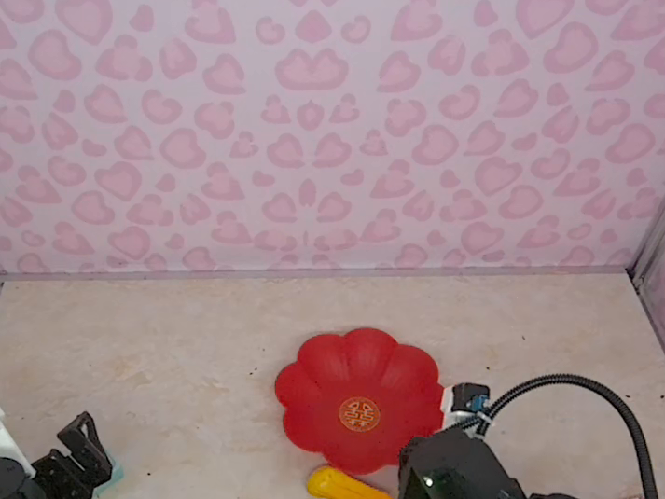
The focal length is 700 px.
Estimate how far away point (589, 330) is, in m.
1.156
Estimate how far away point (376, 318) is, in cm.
118.8
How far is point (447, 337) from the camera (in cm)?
114.8
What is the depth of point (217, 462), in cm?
100.2
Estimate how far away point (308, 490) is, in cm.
95.8
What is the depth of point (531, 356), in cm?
112.1
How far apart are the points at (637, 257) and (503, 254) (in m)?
0.238
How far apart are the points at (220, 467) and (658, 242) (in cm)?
83.9
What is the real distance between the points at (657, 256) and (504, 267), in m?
0.254
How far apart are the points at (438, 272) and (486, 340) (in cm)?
17.4
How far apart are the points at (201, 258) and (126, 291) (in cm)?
14.6
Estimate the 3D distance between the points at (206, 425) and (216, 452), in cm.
5.0
